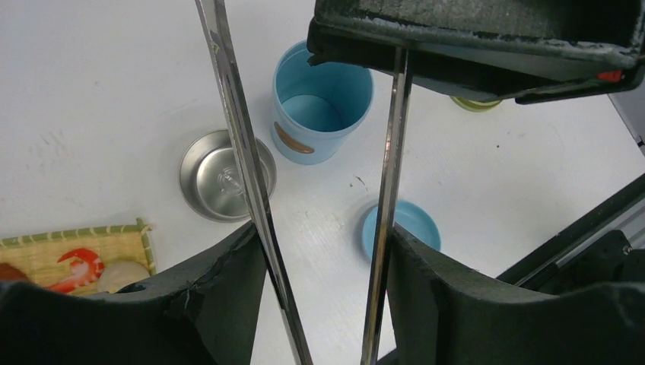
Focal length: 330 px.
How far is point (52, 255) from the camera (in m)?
0.401
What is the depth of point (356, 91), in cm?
39.1
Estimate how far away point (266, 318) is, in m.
0.442
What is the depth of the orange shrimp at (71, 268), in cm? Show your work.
Actual span ≈ 4.4 cm
Opposite edges: (64, 254), (80, 286)
Span in pixels = √((80 − 64)² + (286 − 254)²) = 36 px
Distance = focal length × actual span / span in pixels = 330 × 4.4 / 36 = 40.3 cm
